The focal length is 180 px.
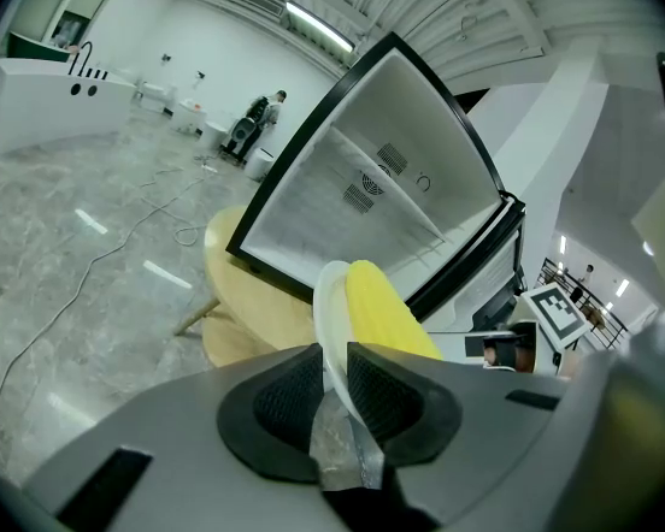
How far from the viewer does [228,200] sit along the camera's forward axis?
182.3 cm

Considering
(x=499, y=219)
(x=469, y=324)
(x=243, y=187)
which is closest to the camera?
(x=499, y=219)

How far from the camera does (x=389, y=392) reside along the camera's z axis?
67 mm

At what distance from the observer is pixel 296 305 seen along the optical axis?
381mm

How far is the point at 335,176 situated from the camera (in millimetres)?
452

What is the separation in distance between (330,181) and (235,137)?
11.145ft

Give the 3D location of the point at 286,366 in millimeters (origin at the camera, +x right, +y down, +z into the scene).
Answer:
(-20, 44, 73)

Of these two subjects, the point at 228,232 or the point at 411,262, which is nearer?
the point at 228,232

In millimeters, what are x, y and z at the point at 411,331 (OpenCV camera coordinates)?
(60, 51, 130)

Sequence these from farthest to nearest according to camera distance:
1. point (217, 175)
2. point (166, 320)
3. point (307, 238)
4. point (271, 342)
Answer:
point (217, 175) > point (166, 320) > point (307, 238) > point (271, 342)

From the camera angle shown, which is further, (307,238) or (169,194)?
(169,194)

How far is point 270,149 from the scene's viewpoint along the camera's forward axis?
276.8 centimetres

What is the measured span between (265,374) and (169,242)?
1.401 meters

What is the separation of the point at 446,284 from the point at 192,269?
1.304 metres

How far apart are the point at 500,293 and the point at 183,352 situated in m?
1.802

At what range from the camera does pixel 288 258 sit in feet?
1.259

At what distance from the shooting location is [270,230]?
0.409 meters

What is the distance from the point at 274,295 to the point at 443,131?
47.1 cm

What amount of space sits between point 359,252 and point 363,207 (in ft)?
0.482

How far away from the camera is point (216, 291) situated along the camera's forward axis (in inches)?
10.77

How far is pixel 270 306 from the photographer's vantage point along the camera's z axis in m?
0.329

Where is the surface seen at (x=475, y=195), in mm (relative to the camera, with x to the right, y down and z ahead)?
(345, -167, 354)
